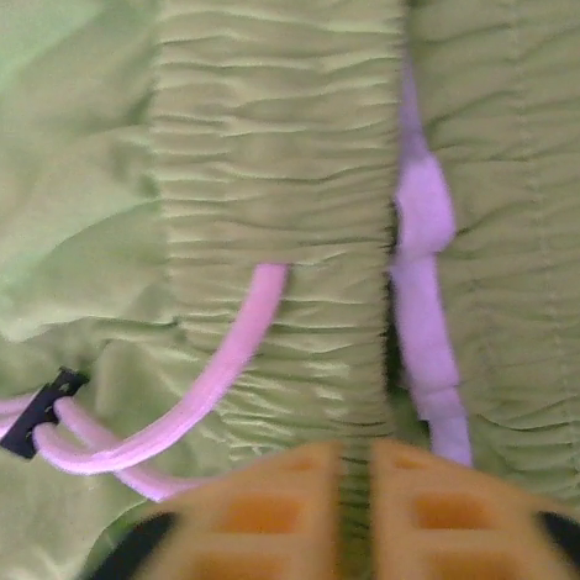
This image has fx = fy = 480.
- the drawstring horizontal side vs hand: left
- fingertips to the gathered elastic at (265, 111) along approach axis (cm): 2
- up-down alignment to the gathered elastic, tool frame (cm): 6 up
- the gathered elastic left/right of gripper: left
